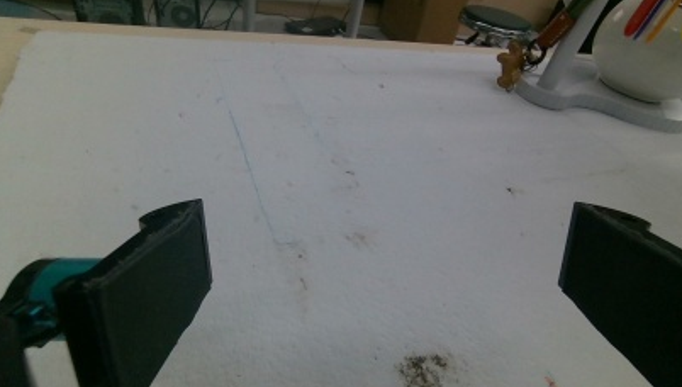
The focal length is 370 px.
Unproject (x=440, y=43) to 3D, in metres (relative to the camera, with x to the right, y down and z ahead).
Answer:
(0.605, -0.914, 2.228)

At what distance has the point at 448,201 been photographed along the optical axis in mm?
236

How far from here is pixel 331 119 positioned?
28.5 cm

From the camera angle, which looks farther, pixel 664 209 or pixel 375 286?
pixel 664 209

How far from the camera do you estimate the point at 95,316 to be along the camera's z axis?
0.161 ft

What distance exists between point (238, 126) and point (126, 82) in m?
0.095

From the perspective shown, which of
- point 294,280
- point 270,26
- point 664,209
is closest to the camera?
point 294,280

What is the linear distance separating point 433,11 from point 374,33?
61.8cm

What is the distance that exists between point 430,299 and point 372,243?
1.62 inches

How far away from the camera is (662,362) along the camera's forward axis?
2.58 inches

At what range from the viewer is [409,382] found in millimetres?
145

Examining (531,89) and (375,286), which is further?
(531,89)

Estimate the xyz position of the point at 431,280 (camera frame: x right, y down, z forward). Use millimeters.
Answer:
(46, 44, 185)

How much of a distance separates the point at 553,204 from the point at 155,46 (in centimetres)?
34.5

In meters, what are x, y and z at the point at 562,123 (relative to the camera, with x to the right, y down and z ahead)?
(0.224, -0.071, 0.366)

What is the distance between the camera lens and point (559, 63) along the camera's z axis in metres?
0.375

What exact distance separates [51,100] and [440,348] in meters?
0.273

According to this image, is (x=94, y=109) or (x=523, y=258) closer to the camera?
(x=523, y=258)

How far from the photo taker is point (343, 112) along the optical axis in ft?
0.970

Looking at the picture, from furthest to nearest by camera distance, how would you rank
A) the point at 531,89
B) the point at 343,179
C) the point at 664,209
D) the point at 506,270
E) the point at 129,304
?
the point at 531,89 > the point at 664,209 > the point at 343,179 > the point at 506,270 > the point at 129,304

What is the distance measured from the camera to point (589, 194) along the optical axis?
27.4 centimetres

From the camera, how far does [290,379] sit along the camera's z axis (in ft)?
0.452

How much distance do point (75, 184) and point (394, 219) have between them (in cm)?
17.0
